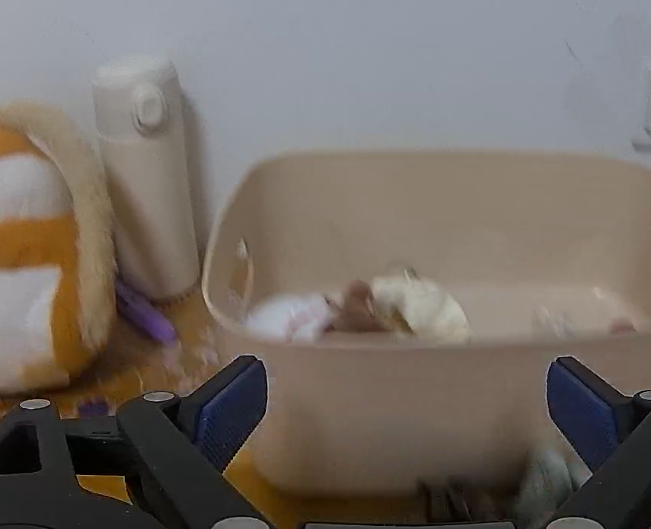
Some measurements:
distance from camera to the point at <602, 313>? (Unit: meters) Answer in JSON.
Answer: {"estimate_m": 0.398}
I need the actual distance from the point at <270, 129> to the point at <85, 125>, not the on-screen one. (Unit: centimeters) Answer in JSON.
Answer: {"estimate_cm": 15.3}
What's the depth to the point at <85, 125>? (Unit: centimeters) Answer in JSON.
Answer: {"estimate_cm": 42.2}
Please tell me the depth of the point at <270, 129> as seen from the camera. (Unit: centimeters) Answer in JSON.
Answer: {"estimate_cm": 45.0}
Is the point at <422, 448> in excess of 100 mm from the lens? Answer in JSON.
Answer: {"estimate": true}
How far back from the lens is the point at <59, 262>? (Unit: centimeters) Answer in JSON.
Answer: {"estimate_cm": 30.4}
